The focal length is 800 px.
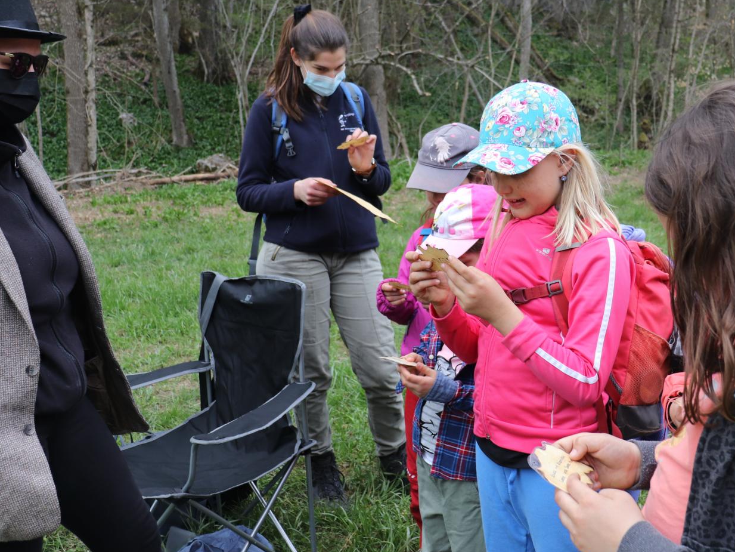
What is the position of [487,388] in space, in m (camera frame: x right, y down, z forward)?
(0.31, 0.28, 2.01)

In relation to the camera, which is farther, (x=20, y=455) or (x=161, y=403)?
(x=161, y=403)

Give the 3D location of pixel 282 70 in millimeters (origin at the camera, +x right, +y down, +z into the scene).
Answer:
(-363, -891, 3475)

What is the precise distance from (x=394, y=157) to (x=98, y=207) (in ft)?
21.0

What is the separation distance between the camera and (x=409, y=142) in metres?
19.1

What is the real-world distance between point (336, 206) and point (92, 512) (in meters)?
1.69

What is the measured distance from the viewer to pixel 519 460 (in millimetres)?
1947

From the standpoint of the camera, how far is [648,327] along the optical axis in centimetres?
184

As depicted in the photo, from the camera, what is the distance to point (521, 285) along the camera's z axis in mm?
1995

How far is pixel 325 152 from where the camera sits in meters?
3.52

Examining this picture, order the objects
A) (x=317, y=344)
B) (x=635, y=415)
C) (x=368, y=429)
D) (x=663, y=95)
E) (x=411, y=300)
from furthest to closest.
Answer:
(x=663, y=95), (x=368, y=429), (x=317, y=344), (x=411, y=300), (x=635, y=415)

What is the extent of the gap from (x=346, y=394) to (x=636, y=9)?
17.2 meters

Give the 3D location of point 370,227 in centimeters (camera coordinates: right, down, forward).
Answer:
(2, -22, 360)

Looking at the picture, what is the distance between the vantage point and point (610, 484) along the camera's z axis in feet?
4.90

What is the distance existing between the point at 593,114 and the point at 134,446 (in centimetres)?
2025

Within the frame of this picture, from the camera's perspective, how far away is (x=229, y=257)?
8055 mm

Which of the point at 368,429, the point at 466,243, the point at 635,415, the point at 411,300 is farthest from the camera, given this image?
the point at 368,429

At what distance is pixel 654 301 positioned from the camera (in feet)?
6.09

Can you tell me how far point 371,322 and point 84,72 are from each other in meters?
12.0

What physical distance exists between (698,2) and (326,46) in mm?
19696

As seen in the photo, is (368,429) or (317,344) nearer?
(317,344)

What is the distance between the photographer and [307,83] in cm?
344

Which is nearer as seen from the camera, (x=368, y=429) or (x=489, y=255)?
(x=489, y=255)
